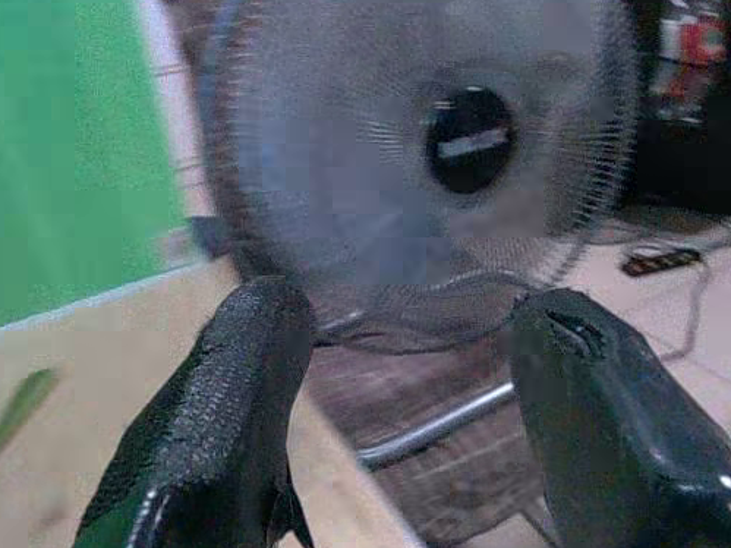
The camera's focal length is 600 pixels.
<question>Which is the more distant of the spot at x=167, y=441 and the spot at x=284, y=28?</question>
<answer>The spot at x=284, y=28</answer>
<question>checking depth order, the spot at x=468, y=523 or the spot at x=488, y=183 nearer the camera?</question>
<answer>The spot at x=488, y=183</answer>
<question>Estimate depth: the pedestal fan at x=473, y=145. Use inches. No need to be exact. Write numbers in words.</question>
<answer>Twenty-one inches</answer>
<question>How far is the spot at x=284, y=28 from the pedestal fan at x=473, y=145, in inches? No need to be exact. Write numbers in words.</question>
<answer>Seven inches</answer>
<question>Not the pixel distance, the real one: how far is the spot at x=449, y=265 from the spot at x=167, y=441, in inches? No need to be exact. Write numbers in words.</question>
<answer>Twenty-one inches</answer>
